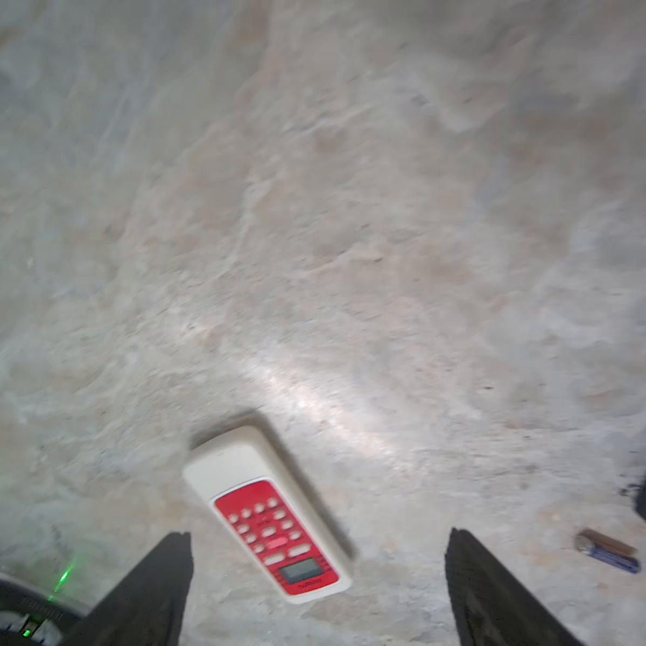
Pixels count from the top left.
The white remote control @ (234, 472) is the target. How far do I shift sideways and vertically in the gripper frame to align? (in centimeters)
4.7 centimeters left / 7.0 centimeters down
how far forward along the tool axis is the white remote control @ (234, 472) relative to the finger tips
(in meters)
around 0.097 meters
